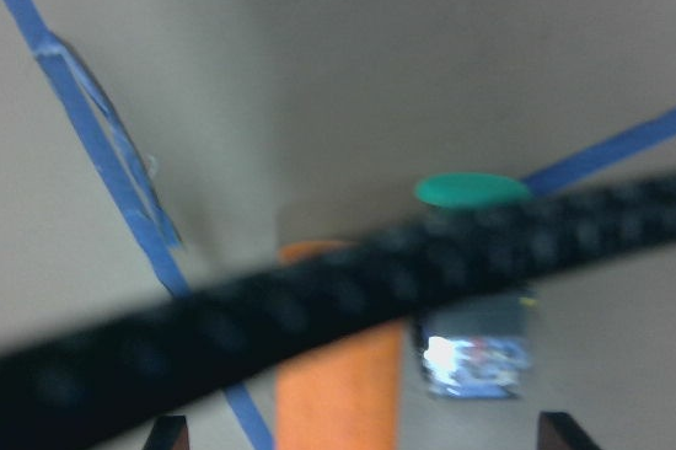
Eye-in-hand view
[request] State the lateral offset of the smooth orange cylinder near (339, 390) with respect to the gripper tips. Use millimetres.
[reply] left 4 mm
[request] What is the domed green cap near (462, 189)'s position relative to the fingertips, in the tool frame?
A) left 39 mm, then up 64 mm, then forward 48 mm
B) right 39 mm, then up 64 mm, then forward 48 mm
C) right 39 mm, then down 64 mm, then forward 48 mm
D) left 39 mm, then down 64 mm, then forward 48 mm
[reply] B
[request] remaining end effector advance to the smooth orange cylinder near (339, 390)?
A) 22 mm
B) 13 mm
C) 37 mm
D) 8 mm
[reply] C
